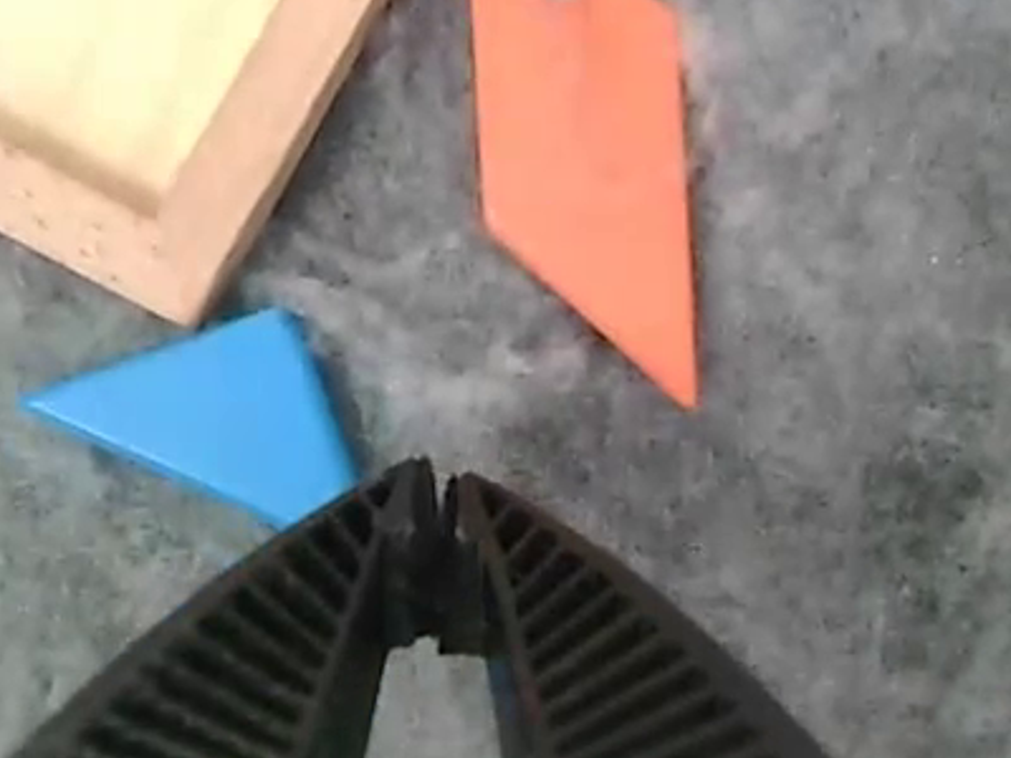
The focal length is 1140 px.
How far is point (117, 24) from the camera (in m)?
0.14
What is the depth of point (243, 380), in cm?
13.6
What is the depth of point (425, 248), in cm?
14.6
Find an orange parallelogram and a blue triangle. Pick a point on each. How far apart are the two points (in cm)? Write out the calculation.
Orange parallelogram: pixel (577, 49), depth ≈ 13.8 cm
Blue triangle: pixel (223, 410), depth ≈ 13.6 cm
Offset across the image ≈ 6.1 cm
Depth offset = 13.8 - 13.6 = 0.2 cm
Straight-line distance = sqrt(offset across the image^2 + depth offset^2) = sqrt(6.1^2 + 0.2^2) = 6.1 cm
